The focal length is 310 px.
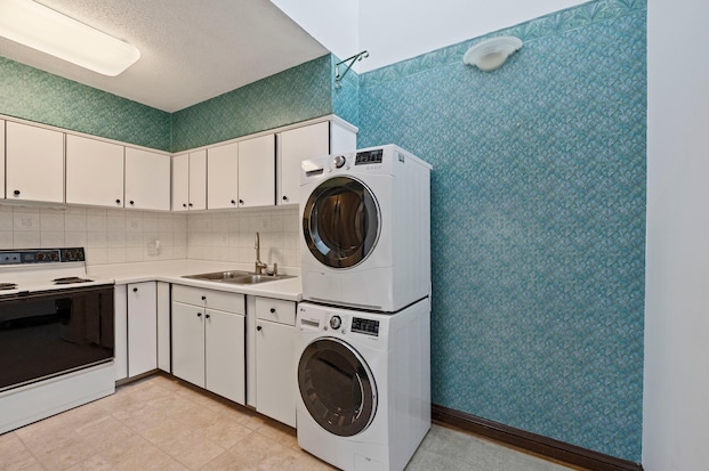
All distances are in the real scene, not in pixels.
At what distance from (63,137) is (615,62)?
12.6 feet

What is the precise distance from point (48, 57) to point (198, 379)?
8.80 ft

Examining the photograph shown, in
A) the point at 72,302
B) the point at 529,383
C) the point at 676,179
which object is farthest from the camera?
the point at 72,302

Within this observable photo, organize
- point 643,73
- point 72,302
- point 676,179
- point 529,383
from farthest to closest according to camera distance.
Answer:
1. point 72,302
2. point 529,383
3. point 643,73
4. point 676,179

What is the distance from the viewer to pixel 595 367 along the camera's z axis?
1730 mm

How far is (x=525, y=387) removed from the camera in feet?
6.30

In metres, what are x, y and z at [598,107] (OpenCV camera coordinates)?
(1.33, -0.70, 1.71)

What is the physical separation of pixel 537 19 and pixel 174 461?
332 cm

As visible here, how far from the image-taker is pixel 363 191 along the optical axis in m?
1.65

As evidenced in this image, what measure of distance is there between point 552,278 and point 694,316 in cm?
73

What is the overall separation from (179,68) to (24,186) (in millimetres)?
1447

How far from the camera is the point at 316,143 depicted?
2319mm

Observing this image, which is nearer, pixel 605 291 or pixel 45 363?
pixel 605 291

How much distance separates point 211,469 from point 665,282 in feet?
7.94

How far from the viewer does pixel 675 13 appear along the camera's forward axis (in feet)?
4.21

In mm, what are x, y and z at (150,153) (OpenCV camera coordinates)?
(-2026, -817, 3104)

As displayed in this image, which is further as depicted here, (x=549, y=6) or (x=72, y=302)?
(x=72, y=302)

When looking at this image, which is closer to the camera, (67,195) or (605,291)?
(605,291)

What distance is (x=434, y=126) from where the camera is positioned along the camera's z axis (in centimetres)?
221

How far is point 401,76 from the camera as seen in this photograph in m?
2.34

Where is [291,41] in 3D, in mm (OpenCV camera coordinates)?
(-433, -1342, 2156)

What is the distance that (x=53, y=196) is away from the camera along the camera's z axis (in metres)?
2.47

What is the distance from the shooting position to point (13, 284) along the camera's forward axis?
89.2 inches
